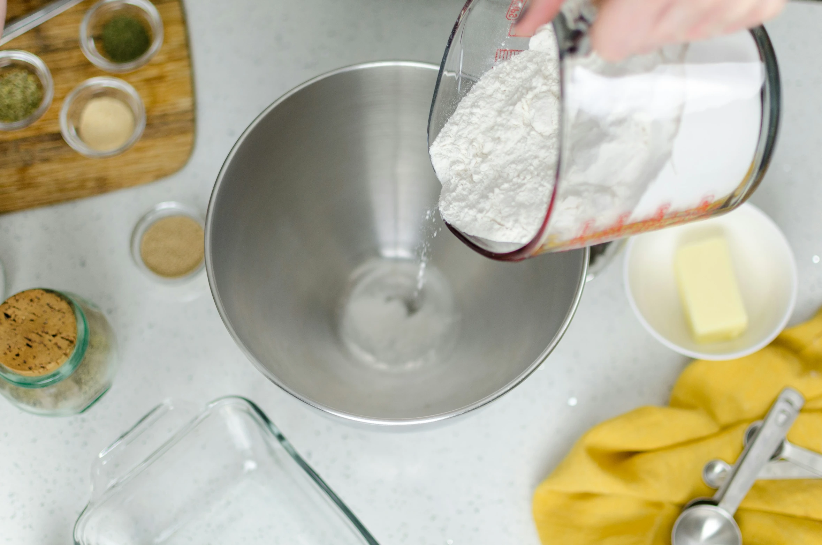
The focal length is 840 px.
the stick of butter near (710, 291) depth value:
569 mm
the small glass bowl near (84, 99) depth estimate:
636 mm
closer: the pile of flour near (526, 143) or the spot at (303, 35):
The pile of flour near (526, 143)
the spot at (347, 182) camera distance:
599 mm
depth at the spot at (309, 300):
601 mm
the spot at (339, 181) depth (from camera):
595 mm
